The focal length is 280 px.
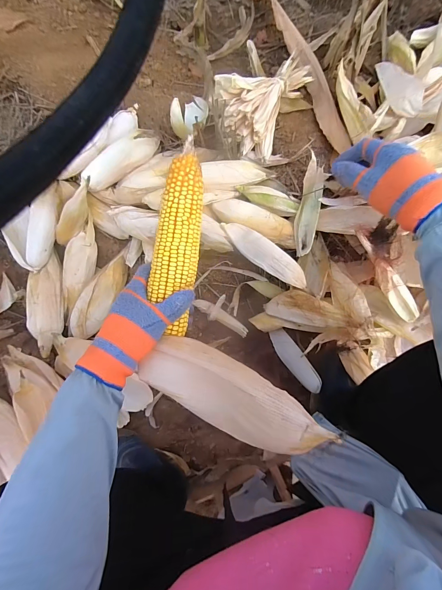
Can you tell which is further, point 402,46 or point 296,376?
point 402,46

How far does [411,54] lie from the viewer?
0.741 meters

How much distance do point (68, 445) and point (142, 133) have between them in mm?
695

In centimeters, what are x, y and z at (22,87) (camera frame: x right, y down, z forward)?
(-53.3, -55.6, 74.5)

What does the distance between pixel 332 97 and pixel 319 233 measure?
369 mm

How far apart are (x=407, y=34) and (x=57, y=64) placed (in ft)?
3.197

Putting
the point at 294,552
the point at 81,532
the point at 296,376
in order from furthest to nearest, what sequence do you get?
the point at 296,376 > the point at 81,532 > the point at 294,552

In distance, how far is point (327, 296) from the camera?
2.251ft

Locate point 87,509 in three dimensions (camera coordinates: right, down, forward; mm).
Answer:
(-120, 192, 250)

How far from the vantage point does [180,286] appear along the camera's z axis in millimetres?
326

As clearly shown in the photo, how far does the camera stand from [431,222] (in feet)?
0.843

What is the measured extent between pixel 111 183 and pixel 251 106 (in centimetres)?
39.0

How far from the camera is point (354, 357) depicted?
1.920ft

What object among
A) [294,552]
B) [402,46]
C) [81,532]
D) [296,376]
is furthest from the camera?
[402,46]

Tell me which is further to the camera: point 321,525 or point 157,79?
point 157,79

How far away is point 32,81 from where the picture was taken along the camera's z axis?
0.752 metres

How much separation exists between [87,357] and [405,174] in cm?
37.7

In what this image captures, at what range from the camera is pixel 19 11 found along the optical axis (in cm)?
79.3

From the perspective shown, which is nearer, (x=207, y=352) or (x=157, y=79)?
(x=207, y=352)

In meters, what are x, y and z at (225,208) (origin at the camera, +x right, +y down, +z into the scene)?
(0.011, -0.212, 0.679)

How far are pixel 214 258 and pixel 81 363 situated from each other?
0.488 meters

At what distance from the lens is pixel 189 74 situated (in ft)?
2.618

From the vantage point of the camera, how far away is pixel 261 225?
0.660 m
